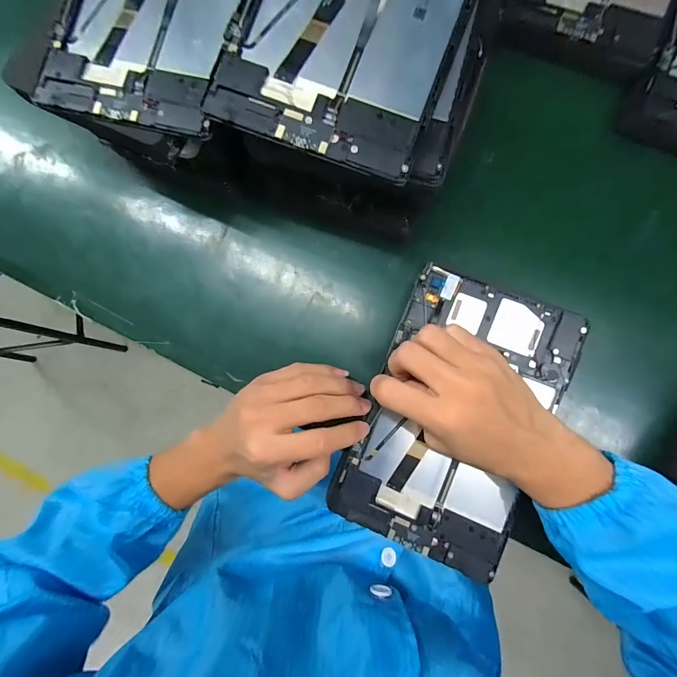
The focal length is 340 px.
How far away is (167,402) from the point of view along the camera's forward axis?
1.088 metres

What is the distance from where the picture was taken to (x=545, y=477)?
0.811 feet

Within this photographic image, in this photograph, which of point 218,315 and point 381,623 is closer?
point 381,623

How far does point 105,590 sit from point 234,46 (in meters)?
0.431

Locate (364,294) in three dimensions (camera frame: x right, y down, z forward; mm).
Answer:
(26, -45, 343)

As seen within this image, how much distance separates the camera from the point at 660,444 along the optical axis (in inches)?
12.38

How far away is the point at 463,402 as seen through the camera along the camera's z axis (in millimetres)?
234

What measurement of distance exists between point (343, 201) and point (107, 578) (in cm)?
38.6

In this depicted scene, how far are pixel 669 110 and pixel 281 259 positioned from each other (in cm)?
38.6

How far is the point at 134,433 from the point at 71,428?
0.332m

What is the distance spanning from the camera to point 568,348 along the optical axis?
0.965 ft

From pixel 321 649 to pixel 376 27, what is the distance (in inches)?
17.49

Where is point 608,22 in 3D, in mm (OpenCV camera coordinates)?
(256, -299, 323)

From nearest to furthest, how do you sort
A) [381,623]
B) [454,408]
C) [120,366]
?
[454,408] → [381,623] → [120,366]

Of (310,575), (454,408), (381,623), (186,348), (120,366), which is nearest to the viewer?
(454,408)

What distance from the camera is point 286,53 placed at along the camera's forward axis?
0.235 metres

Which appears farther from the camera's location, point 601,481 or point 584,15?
point 584,15

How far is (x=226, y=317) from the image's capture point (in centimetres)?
35.5

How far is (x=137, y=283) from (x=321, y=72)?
0.276 m

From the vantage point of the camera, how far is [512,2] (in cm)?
33.2

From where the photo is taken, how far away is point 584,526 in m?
0.239

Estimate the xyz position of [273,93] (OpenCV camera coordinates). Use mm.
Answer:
(-44, -167, 232)
